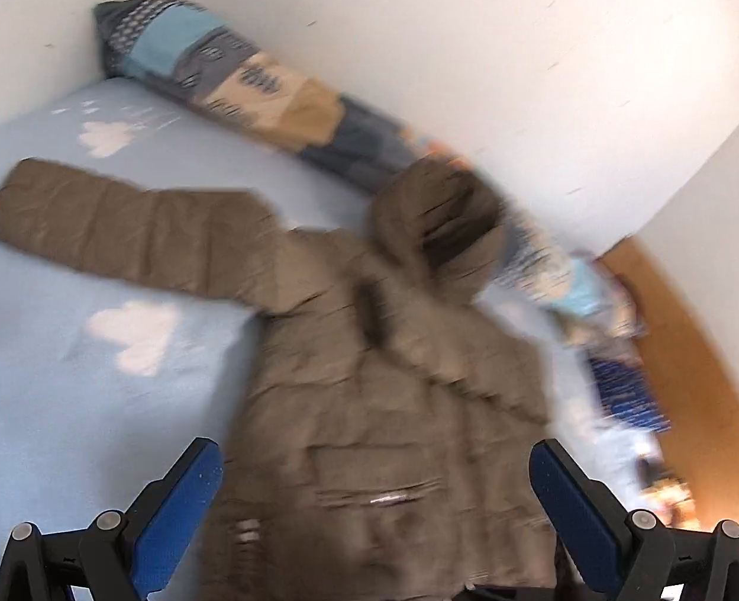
Would you say the spot at pixel (89, 366) sits under 21 inches away from the camera? Write 1 for yes and 0 for no.
=> 1
What's the camera depth reading for the spot at pixel (538, 465) (inches)? Answer in a sentence.
=> The camera is separated from the spot at pixel (538, 465) by 3.7 inches.
Between the spot at pixel (136, 492) and the spot at pixel (538, 465), what's the distance (inches)? Answer in a sentence.
=> The distance of the spot at pixel (136, 492) from the spot at pixel (538, 465) is about 10.8 inches.
Need depth of the spot at pixel (136, 492) from the camera. Give it in inches. Answer in a sentence.
=> The camera is separated from the spot at pixel (136, 492) by 8.2 inches.
Give an estimate of the distance between the spot at pixel (269, 268) and the spot at pixel (335, 72). Give it in inches. Answer in a sentence.
=> The spot at pixel (335, 72) lies at a distance from the spot at pixel (269, 268) of about 37.2 inches.
The spot at pixel (541, 169) closer than the spot at pixel (269, 268)? Write 1 for yes and 0 for no.
=> 0
